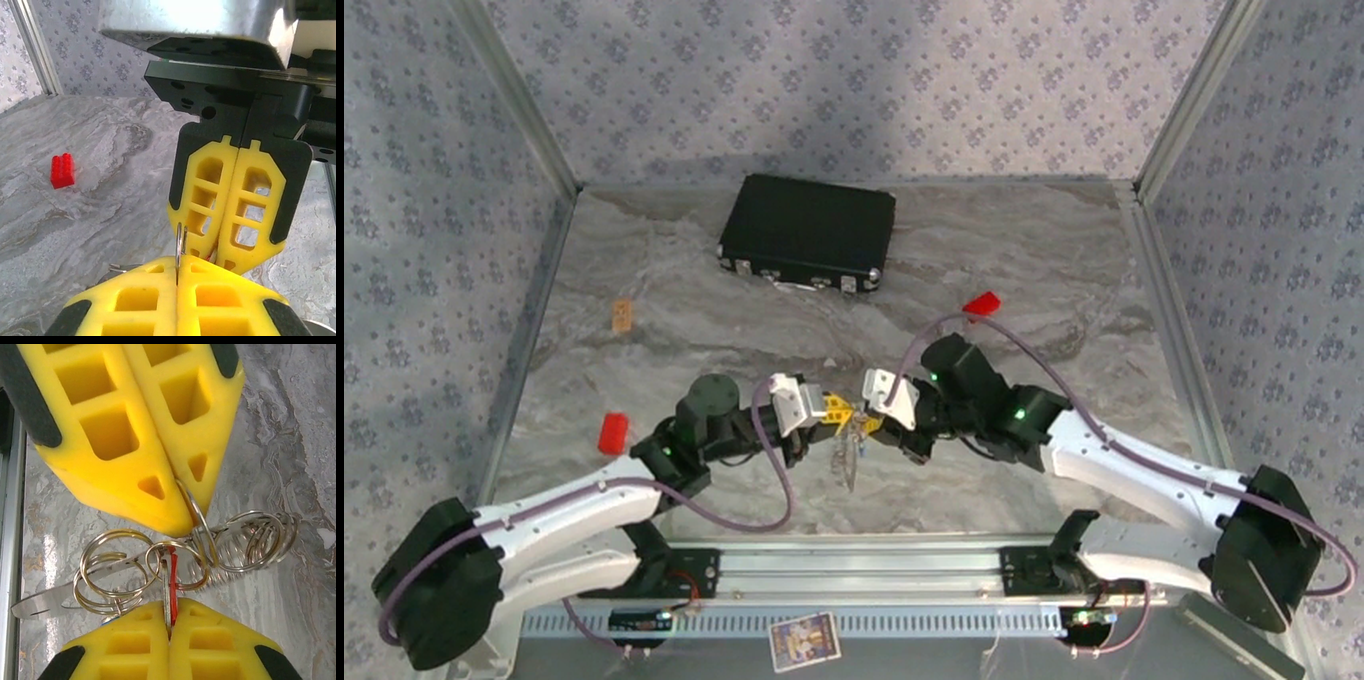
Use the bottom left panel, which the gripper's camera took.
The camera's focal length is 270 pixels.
* **end effector approach offset of the bare silver key blade at (46, 605) (millimeters):** 104
* **the bare silver key blade at (46, 605) lateral offset from jaws (millimeters):** left by 101
